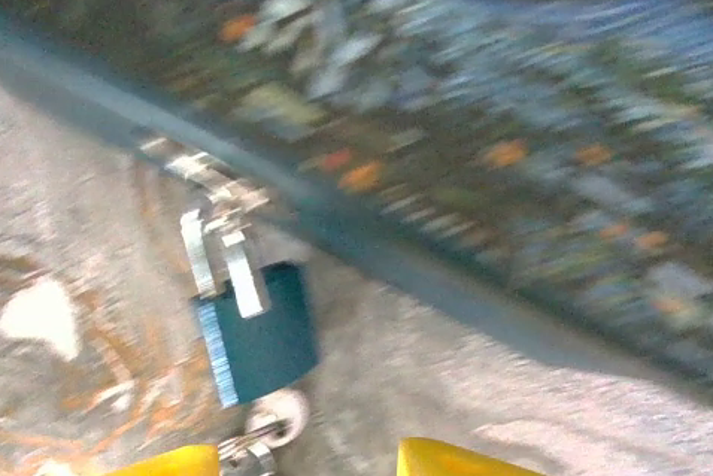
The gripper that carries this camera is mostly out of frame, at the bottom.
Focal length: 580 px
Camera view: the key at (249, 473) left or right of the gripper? left
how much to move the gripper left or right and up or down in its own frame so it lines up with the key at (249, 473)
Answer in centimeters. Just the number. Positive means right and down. -1.4, 3.4
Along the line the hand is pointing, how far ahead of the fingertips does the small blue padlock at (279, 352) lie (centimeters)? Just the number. 3.6
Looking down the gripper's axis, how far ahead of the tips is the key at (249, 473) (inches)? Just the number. 1.2
